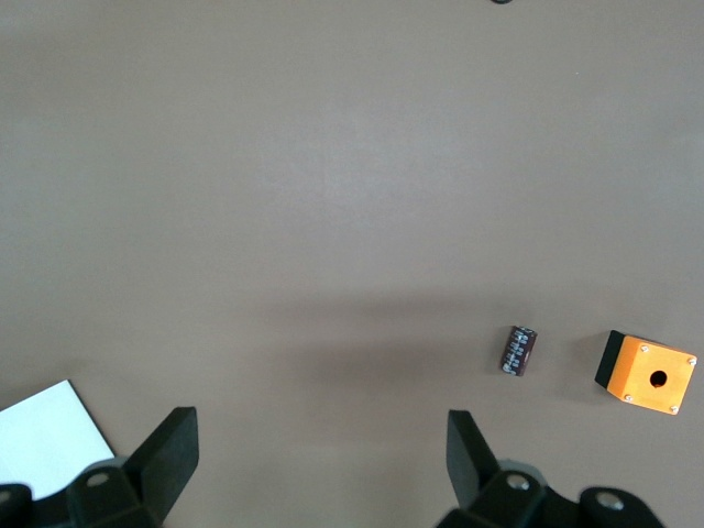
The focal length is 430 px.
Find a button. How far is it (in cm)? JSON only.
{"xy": [640, 372], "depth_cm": 51.6}
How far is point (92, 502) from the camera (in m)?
0.098
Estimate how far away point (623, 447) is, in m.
0.591
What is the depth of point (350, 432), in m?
0.604
